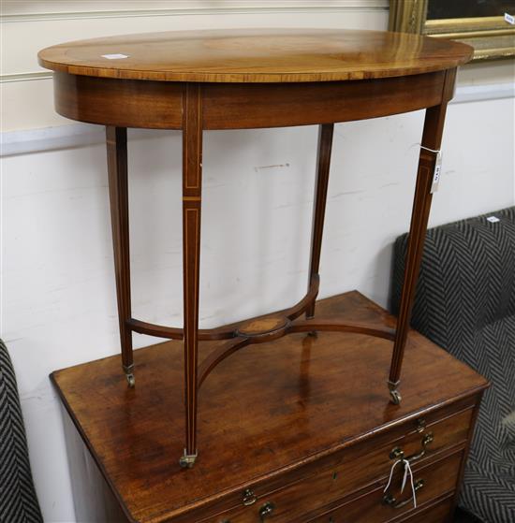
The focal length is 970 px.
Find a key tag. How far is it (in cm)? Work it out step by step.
Position in the image: (436, 168)
Edge pixels: (434, 149), (436, 190)
Size in pixels = √((436 - 434)² + (190 - 149)²) = 41 px
Actual size ≈ 7.6 cm
Depth = focal length · actual size / size in pixels = 970 · 7.6 / 41 = 179.8 cm
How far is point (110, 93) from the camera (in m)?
1.491
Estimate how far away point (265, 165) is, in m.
2.144
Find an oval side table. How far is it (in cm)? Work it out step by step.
Position in the image: (252, 100)
Edge pixels: (110, 197), (469, 59)
Size in pixels = √((469 - 110)² + (197 - 59)²) = 385 px
Actual size ≈ 62.4 cm
Depth = focal length · actual size / size in pixels = 970 · 62.4 / 385 = 157.2 cm
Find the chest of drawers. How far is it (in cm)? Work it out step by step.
Position in the image: (273, 430)
Edge pixels: (71, 445), (472, 419)
Size in pixels = √((472 - 71)² + (445 - 419)²) = 402 px
Actual size ≈ 80.6 cm
Depth = focal length · actual size / size in pixels = 970 · 80.6 / 402 = 194.5 cm
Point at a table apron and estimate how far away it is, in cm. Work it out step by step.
Position in the image: (244, 102)
Edge pixels: (56, 105), (449, 96)
Size in pixels = √((449 - 56)² + (105 - 96)²) = 393 px
Actual size ≈ 61.5 cm
Depth = focal length · actual size / size in pixels = 970 · 61.5 / 393 = 151.8 cm
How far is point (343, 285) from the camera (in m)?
2.457
